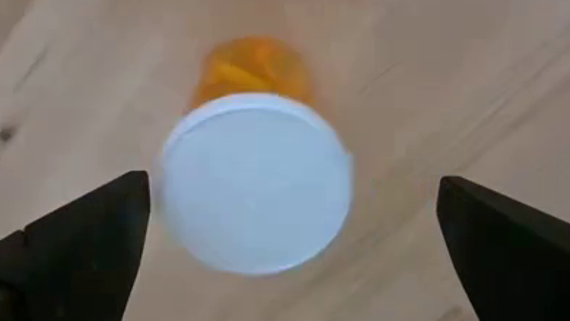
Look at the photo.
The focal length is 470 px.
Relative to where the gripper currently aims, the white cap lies 11mm to the left and 8mm up.
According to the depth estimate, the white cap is 102mm from the camera.
